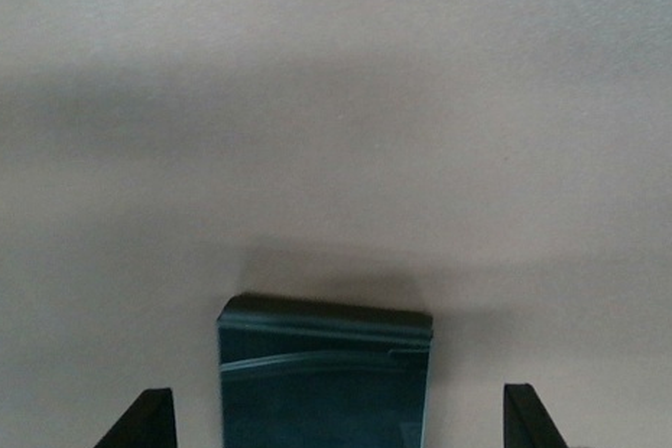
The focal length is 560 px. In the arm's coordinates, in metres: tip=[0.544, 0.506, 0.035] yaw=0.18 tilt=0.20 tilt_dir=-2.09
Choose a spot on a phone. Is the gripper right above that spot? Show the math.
Phone: pixel (325, 416)
Where the gripper would land: (350, 360)
Error right in the image: about -0.009 m
Error up in the image: about -0.023 m
Image right, in the arm's axes = (cos(yaw), sin(yaw)) = (cos(0.18), sin(0.18)) = (0.984, 0.179)
Image up, in the arm's axes = (-sin(yaw), cos(yaw)) = (-0.179, 0.984)
Move = error right * image right + error up * image up = -0.009 * (0.984, 0.179) + (-0.023) * (-0.179, 0.984) = (-0.005, -0.024) m
Goal = tip + move = (0.544, 0.506) + (-0.005, -0.024) = (0.539, 0.482) m
Distance to move = sqrt((-0.005)^2 + (-0.024)^2) = 0.025 m
Lined up (within 0.02 m)? 0.025 >= 0.02, so no
